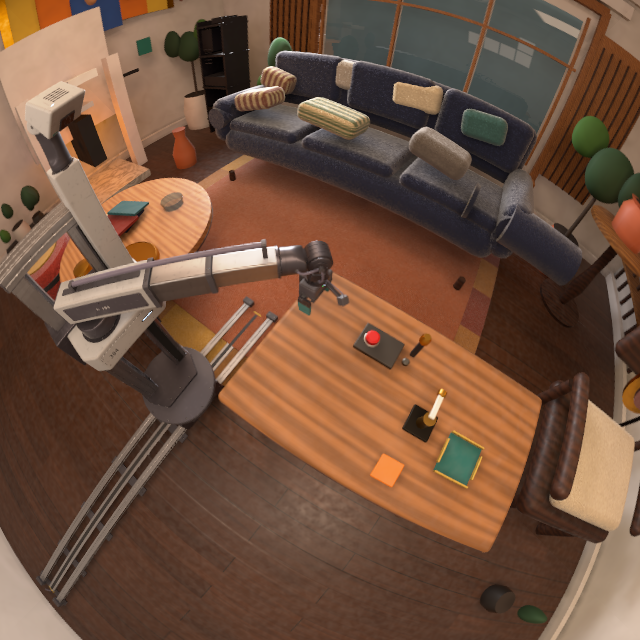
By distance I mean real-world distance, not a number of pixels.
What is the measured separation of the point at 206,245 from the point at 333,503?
202.8 centimetres

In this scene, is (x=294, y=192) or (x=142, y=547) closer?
(x=142, y=547)

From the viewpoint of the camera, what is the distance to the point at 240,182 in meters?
2.563

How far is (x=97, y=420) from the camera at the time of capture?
139.3 centimetres

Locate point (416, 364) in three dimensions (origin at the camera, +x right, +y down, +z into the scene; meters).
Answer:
(0.308, 0.142, 0.867)

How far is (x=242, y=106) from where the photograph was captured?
6.291ft

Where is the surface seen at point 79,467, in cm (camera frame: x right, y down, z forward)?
(-157.4, 96.5, 121.3)

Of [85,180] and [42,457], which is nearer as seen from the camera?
[85,180]

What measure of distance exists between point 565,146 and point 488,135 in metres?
1.520

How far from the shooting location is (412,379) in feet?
2.762

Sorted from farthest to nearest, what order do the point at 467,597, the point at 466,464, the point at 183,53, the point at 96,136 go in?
the point at 183,53, the point at 96,136, the point at 467,597, the point at 466,464

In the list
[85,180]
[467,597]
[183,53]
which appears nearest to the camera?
[85,180]

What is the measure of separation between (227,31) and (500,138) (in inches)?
120.98

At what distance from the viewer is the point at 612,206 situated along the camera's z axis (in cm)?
190.5

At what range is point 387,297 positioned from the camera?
6.432ft

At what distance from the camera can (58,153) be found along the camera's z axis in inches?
14.89

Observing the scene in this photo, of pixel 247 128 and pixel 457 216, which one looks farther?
pixel 247 128

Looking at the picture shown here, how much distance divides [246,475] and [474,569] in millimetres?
1529

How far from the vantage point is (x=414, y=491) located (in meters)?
0.672

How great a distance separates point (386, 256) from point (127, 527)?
262.2cm

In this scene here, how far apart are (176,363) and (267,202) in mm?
1682

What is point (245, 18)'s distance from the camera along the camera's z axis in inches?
74.82

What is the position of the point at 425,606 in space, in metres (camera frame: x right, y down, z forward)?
(0.614, 1.668, 0.970)
